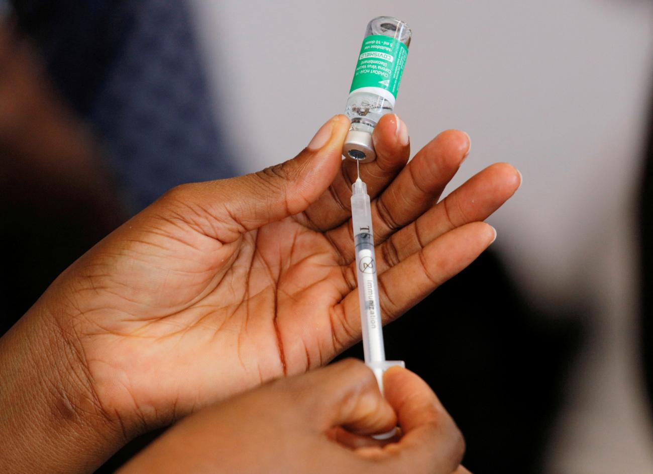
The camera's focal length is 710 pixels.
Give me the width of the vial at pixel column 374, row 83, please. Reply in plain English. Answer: The span of the vial at pixel column 374, row 83 from edge to edge is 1.6 cm.
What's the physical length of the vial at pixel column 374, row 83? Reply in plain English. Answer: The true length of the vial at pixel column 374, row 83, not its pixel size, is 5.0 cm.
